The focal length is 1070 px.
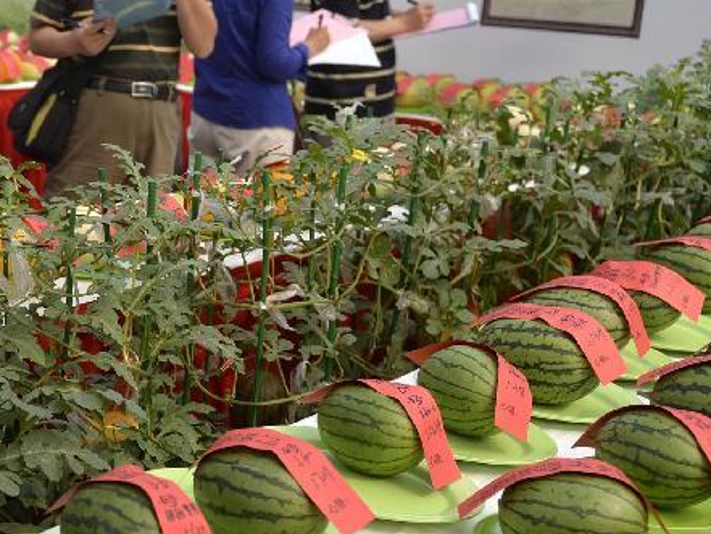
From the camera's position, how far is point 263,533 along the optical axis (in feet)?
3.48

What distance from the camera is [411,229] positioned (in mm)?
1983

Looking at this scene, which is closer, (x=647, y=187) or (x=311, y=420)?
(x=311, y=420)

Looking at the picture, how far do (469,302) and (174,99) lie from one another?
128cm

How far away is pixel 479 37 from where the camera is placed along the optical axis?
6456 millimetres

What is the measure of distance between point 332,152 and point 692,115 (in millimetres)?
1162

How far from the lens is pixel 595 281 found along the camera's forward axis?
172 cm

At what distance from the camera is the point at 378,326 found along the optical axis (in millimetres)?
2021

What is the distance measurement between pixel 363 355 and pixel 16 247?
874mm

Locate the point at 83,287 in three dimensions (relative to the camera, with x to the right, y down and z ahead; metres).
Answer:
(-0.50, 0.04, 1.93)

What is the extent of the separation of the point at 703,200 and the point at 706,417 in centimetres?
172

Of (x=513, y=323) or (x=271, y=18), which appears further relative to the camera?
(x=271, y=18)

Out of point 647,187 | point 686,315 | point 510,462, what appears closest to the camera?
point 510,462

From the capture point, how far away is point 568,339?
1512mm

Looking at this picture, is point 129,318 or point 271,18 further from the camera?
point 271,18

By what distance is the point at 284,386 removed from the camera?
187cm

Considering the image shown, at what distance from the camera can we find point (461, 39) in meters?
6.52

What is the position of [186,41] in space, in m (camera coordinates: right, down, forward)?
(-0.46, -0.62, 2.92)

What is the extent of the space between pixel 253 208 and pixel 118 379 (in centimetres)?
37

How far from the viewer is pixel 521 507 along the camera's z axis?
3.74ft

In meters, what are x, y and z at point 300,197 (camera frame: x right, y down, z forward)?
(-0.10, -0.12, 1.88)

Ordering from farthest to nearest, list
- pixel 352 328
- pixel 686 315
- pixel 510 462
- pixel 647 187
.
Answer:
pixel 647 187 > pixel 352 328 > pixel 686 315 > pixel 510 462

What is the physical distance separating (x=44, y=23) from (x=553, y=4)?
12.6 feet
